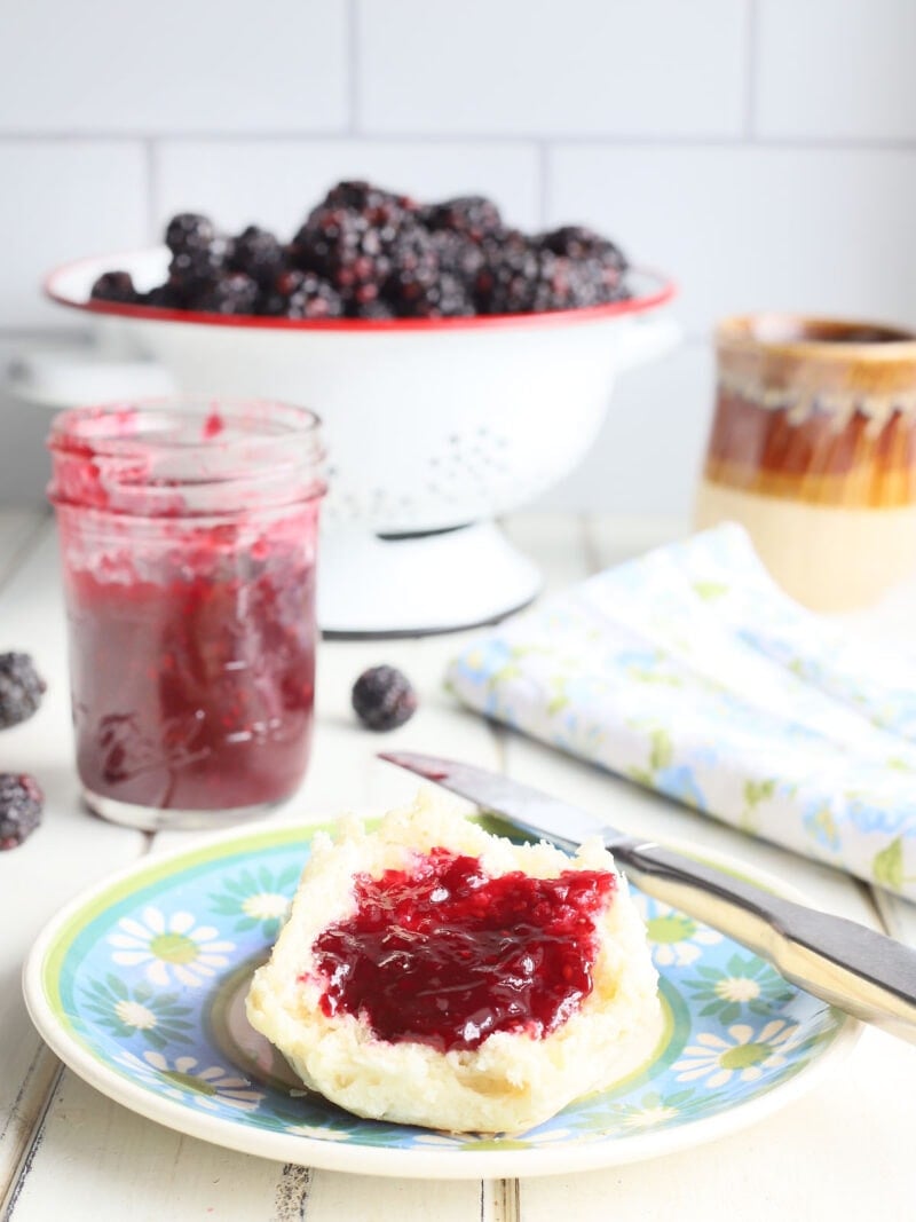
Estimate depth: the jar rim at (186, 456). Answer in centimeters. 61.0
Next: overall length of the floral patterned plate at (238, 1094). Answer in centimeters. 16.7
Sanity check: how long is the jar rim at (186, 456) really in centimeters? 6.8
Estimate the physical length of the jar of blackberry jam at (187, 604) from the picture. Answer in centimeters. 10.8
What would you say the width of the jar of blackberry jam at (187, 604) is in centimeters? 6.3
distance the jar of blackberry jam at (187, 604) and the floral patterned plate at (238, 1094)
Answer in centimeters. 15.7
